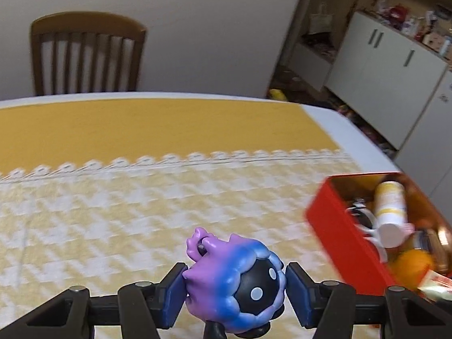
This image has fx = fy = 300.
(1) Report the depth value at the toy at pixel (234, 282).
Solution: 4.7 in.
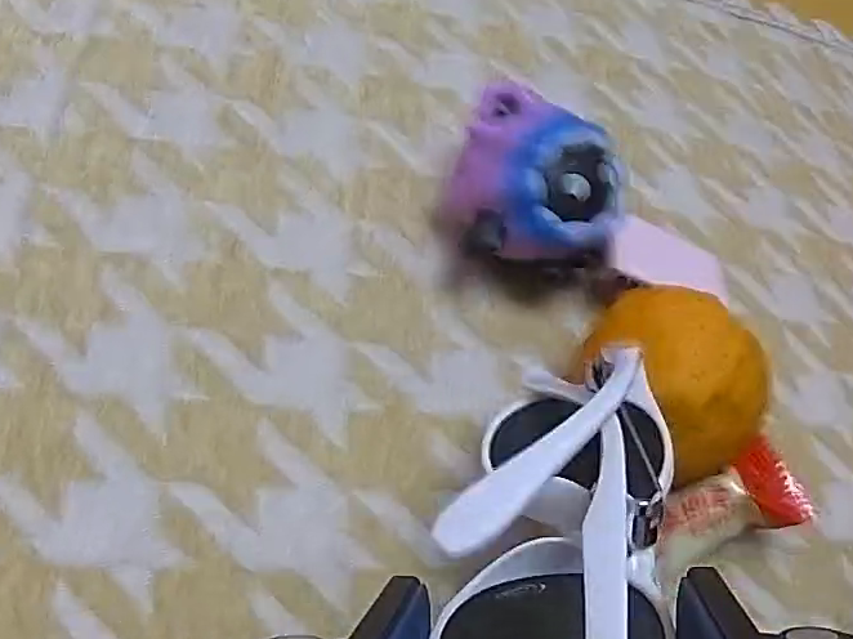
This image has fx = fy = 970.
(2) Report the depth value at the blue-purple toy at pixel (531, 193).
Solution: 10.2 in.
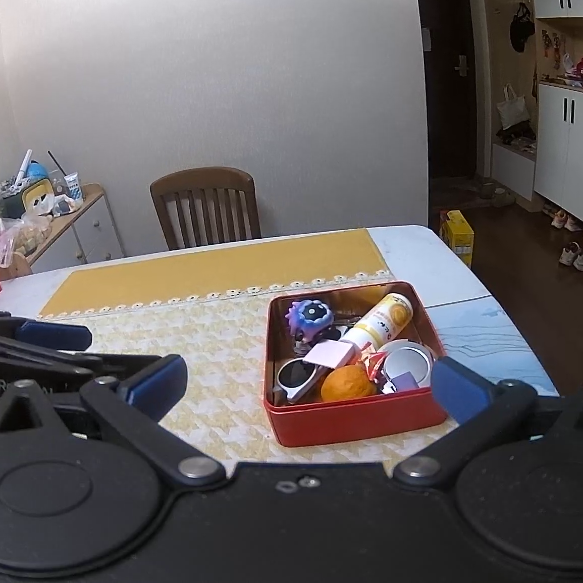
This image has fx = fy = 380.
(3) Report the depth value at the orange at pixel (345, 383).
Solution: 13.2 in.
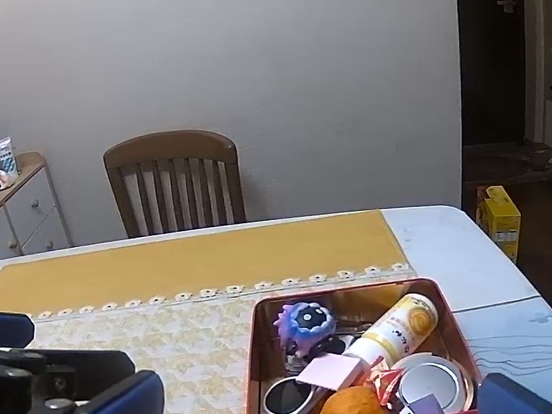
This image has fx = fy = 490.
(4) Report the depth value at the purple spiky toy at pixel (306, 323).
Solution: 16.2 in.
